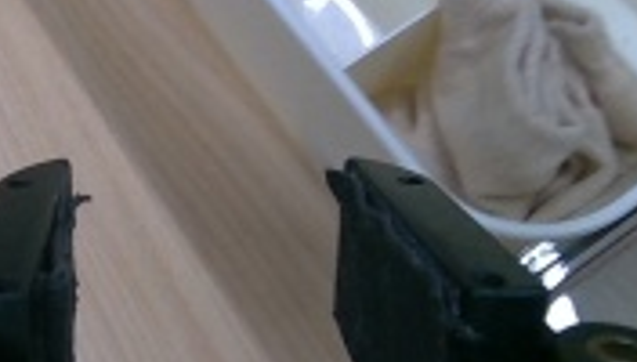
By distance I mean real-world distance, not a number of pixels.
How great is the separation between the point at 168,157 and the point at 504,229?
0.114 metres

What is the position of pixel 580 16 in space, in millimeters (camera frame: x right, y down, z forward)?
(59, -38, 198)

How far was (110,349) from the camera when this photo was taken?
0.218 meters

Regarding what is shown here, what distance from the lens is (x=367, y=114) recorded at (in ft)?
0.521

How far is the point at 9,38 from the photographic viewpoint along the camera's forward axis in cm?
24.1

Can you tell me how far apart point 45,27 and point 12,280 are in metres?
0.193

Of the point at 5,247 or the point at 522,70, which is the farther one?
the point at 522,70

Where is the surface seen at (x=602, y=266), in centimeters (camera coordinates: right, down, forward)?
(7.5, 2.3, 23.8)

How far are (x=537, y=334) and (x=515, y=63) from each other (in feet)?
0.398

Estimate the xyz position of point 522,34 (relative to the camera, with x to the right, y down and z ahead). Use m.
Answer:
(0.044, -0.033, 0.190)

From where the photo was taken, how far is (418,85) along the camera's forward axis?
0.718ft

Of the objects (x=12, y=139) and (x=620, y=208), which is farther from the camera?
(x=12, y=139)

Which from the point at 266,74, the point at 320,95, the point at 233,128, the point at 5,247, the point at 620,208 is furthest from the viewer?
the point at 233,128

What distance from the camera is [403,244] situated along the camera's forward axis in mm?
86

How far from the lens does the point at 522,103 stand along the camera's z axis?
186 millimetres

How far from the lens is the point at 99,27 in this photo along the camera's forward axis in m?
0.245

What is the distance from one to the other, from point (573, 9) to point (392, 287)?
0.432 feet

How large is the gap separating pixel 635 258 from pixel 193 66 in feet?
0.445

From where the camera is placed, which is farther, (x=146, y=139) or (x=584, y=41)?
(x=146, y=139)

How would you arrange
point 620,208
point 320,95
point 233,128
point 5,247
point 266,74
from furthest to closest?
point 233,128 → point 266,74 → point 320,95 → point 620,208 → point 5,247

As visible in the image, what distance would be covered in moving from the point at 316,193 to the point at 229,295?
0.039 metres

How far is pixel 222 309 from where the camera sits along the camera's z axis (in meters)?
0.225

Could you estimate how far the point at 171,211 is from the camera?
23.1 centimetres
